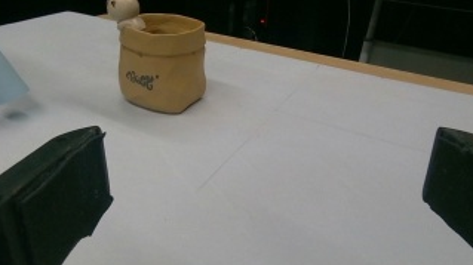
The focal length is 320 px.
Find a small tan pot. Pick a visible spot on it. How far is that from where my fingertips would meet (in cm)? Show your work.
Where the fingertips would meet: at (263, 147), depth ≈ 11.2 cm
Small tan pot: at (163, 62), depth ≈ 27.8 cm
Forward = object depth - fingertip depth = 27.8 - 11.2 = 16.6 cm
Right of the fingertips ≈ -7.3 cm
Down from the fingertips ≈ -6.3 cm
Straight-line distance = √(forward² + right² + down²) = √(16.6² + (-7.3)² + (-6.3)²) = 19.2 cm
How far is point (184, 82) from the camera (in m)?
0.293
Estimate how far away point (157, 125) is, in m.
0.289
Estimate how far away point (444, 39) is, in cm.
145.8
